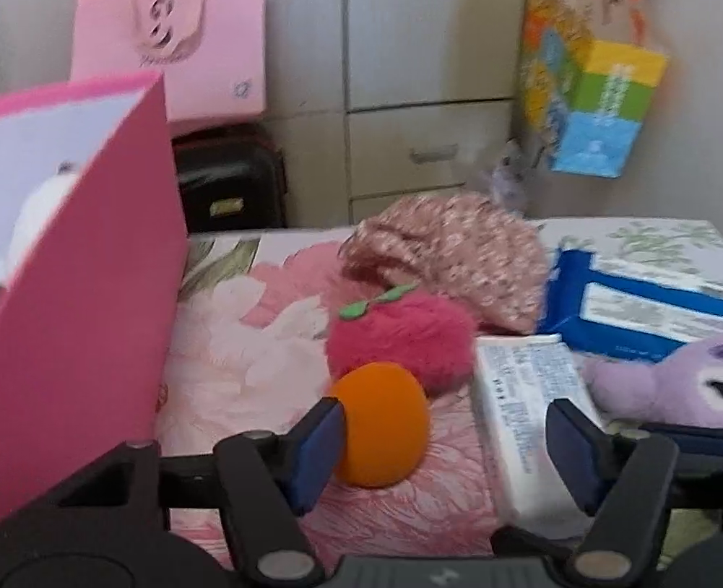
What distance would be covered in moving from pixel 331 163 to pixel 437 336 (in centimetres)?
87.3

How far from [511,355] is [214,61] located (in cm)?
69.8

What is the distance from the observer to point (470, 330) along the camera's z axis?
0.211 meters

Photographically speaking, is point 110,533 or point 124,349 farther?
point 124,349

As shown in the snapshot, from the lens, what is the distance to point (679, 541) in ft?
0.508

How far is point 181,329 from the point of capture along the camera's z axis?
0.855 ft

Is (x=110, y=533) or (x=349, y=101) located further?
(x=349, y=101)

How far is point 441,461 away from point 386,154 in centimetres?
91.4

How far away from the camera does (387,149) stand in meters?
1.038

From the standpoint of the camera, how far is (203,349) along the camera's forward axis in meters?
0.249

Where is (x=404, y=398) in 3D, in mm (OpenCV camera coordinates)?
(13, 34, 172)

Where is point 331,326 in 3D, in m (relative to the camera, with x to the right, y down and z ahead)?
(-0.012, 0.013, 0.209)

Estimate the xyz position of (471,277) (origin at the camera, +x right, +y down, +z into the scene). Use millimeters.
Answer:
(49, -7, 239)

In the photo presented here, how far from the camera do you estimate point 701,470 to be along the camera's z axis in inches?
3.25

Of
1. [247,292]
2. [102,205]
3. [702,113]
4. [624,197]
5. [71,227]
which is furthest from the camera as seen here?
[624,197]

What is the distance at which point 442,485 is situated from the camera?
188 mm

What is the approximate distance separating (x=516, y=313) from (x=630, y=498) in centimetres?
17.3

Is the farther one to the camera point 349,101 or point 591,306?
point 349,101

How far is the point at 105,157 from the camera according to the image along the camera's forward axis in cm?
17.1

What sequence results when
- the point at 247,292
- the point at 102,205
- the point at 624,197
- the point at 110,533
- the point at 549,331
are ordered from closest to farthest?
the point at 110,533, the point at 102,205, the point at 549,331, the point at 247,292, the point at 624,197

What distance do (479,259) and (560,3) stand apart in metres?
0.572

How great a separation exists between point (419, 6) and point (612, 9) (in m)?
0.389

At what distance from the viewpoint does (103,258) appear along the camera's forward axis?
0.169 m
